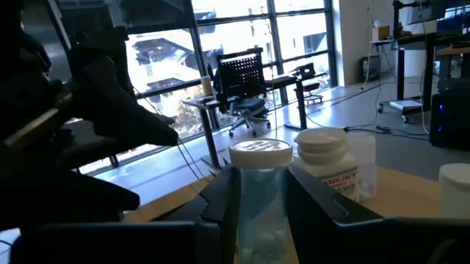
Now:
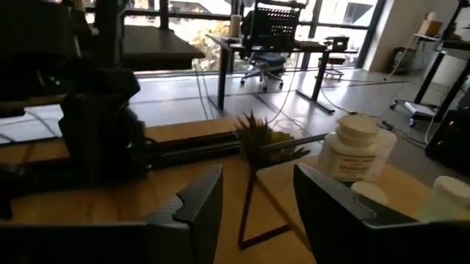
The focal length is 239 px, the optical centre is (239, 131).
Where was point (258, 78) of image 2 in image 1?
[244, 125]
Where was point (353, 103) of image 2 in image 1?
[342, 119]
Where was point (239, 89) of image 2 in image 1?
[230, 142]
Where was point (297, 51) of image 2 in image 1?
[271, 90]
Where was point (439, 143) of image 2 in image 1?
[440, 129]
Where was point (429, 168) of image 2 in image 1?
[440, 158]
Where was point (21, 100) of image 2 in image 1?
moved
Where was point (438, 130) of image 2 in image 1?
[432, 117]
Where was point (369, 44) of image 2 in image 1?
[335, 63]
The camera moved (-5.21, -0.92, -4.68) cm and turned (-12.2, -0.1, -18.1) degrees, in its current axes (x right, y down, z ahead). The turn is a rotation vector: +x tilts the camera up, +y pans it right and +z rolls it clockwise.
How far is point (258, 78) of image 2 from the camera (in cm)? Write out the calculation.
Same point in image 1: (244, 125)
Lens distortion: small
With the camera's turn undone = (244, 125) rotated by (12.2, 0.1, 18.1) degrees = (254, 76)
Parallax in x = 254 - 258 = -4 px, too small to triangulate
Depth by eye ≈ 372.4 cm
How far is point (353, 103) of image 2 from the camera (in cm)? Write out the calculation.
Same point in image 1: (342, 119)
Lens distortion: small
With the camera's turn undone = (342, 119) rotated by (12.2, 0.1, 18.1) degrees = (351, 101)
Parallax in x = 351 - 353 = -2 px, too small to triangulate
Depth by eye ≈ 320.8 cm
